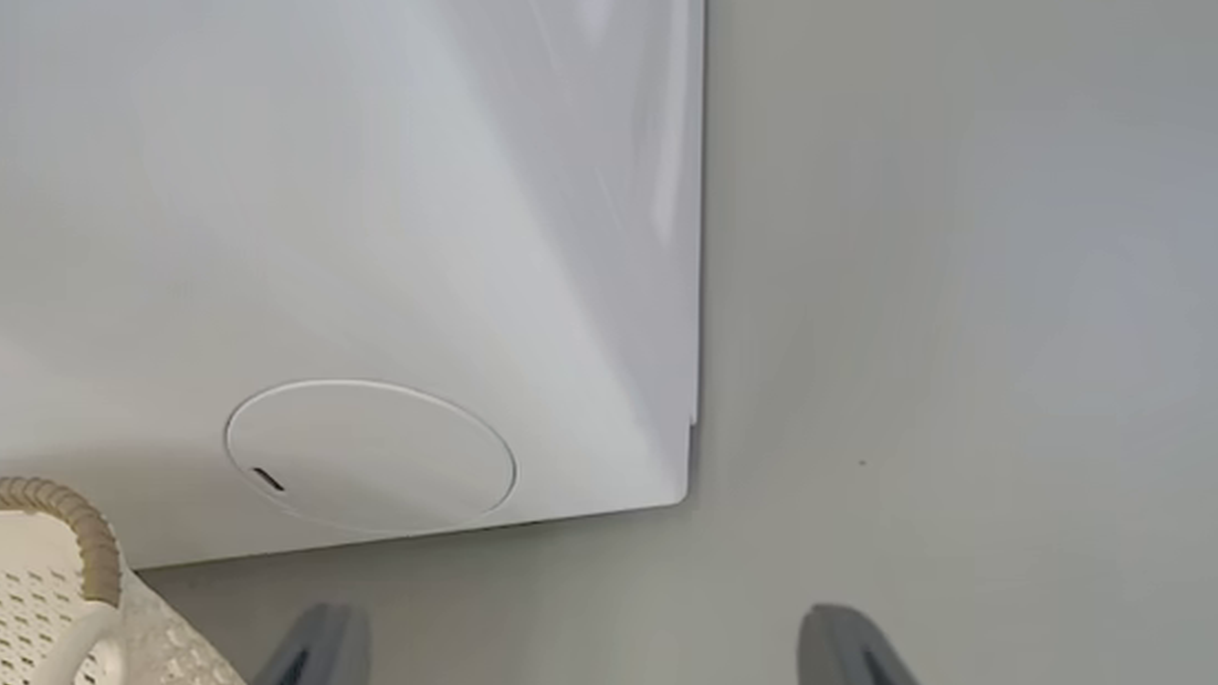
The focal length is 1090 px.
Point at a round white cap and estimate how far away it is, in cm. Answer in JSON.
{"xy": [368, 451], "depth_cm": 38.7}
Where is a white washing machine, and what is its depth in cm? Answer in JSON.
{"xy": [242, 107], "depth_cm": 25.4}
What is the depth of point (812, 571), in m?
0.39
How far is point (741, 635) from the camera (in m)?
0.38
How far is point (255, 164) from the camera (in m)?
0.27
